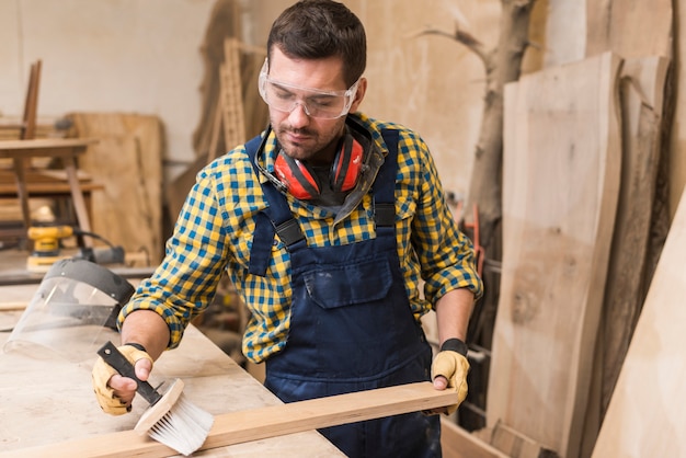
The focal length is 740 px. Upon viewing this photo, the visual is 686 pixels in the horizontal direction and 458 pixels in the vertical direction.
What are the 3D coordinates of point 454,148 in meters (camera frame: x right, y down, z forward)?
(0.59, -0.43, 3.94)

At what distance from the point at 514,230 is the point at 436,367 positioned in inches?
53.2

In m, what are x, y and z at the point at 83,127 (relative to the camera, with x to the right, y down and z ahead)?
(-2.42, -0.95, 6.96)

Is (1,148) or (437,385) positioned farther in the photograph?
(1,148)

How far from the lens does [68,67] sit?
7.03 m

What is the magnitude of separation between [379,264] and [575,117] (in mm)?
1260

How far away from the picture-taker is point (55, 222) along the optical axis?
13.0ft

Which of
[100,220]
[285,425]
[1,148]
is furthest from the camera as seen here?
[100,220]

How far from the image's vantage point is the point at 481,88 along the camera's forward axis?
145 inches

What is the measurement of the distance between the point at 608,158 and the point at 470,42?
3.11 feet

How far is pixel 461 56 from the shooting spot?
12.6 ft

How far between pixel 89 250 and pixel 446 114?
198cm

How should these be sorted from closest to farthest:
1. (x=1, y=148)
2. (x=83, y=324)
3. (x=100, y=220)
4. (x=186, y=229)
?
(x=186, y=229) → (x=83, y=324) → (x=1, y=148) → (x=100, y=220)

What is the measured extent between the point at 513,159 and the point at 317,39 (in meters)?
1.53

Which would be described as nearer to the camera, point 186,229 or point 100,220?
point 186,229

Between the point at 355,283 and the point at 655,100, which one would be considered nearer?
the point at 355,283

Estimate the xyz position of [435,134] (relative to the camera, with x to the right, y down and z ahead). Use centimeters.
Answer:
(51, -52, 411)

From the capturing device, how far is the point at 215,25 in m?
7.36

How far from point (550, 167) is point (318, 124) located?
1.37 metres

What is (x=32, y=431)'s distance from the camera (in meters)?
1.75

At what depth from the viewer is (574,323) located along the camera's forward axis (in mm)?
2857

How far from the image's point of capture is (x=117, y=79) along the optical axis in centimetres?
719

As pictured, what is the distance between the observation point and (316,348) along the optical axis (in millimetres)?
1995
